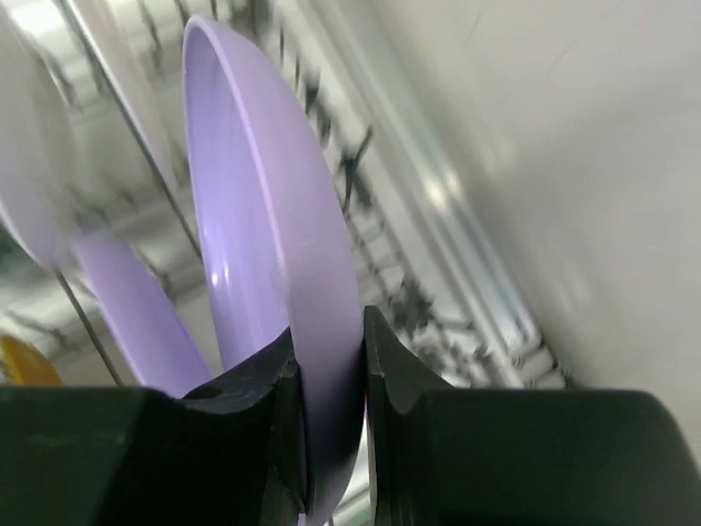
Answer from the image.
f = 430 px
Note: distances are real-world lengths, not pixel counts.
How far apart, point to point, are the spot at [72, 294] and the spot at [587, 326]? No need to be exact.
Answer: 49 centimetres
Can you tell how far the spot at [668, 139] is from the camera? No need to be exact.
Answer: 25 centimetres
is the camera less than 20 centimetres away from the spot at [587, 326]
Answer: No
